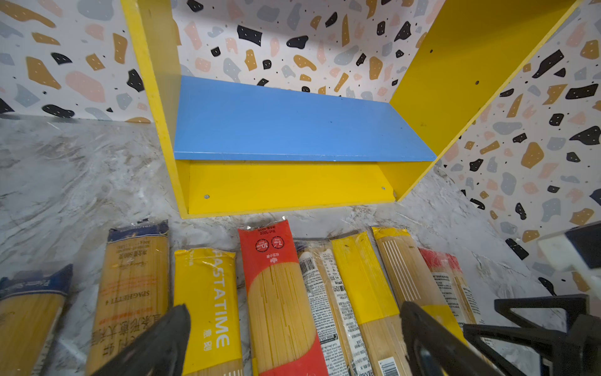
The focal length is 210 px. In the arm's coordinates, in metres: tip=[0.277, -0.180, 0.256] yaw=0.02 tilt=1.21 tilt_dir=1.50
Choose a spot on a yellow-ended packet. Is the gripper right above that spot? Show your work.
Yellow-ended packet: at (205, 267)
Where the gripper would land: (246, 374)
Gap right in the picture ~ -0.080 m
Gap up in the picture ~ 0.114 m
Picture right, in the arm's axes = (cos(yaw), sin(yaw)) = (cos(0.02), sin(0.02)) = (1.000, 0.020)
Picture up, in the arm's axes = (-sin(yaw), cos(yaw)) = (-0.020, 1.000)
Move = gap right * picture right + gap up * picture up = -0.080 * (1.000, 0.020) + 0.114 * (-0.020, 1.000) = (-0.082, 0.112) m
Goal = tip + move = (0.277, -0.180) + (-0.082, 0.112) = (0.195, -0.068) m
Distance to move = sqrt((-0.082)**2 + 0.112**2) = 0.139 m
Lined up (within 0.02 m)? 0.139 >= 0.02, so no
